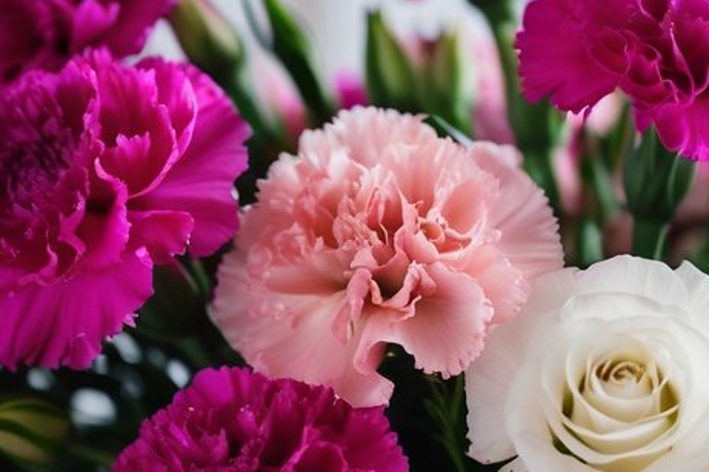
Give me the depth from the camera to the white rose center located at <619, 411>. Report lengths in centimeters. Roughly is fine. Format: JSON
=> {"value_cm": 58}
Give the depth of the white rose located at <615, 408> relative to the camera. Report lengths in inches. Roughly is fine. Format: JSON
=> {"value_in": 23}
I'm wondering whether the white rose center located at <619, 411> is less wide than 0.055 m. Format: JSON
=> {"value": true}
